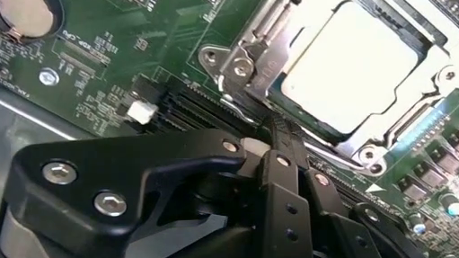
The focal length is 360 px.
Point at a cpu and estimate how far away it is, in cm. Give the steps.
Pixel: (349, 59)
Opposite edges: (316, 117), (387, 26)
Apparent size = sqrt((387 - 316)^2 + (117 - 26)^2) = 115 px
Physical size: about 4.3 cm
Depth = focal length * physical size / apparent size = 360 * 4.3 / 115 = 13.5 cm
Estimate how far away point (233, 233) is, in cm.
8.4
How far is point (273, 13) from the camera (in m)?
0.130
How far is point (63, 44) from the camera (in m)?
0.143
